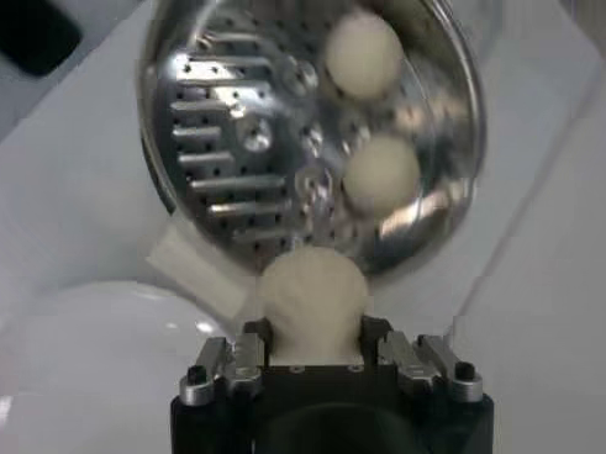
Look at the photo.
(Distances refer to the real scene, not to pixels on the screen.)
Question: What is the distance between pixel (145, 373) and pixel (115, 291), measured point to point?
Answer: 100 millimetres

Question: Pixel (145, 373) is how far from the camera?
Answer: 457 millimetres

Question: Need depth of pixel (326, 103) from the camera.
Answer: 396 millimetres

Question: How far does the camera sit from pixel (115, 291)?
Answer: 441 millimetres

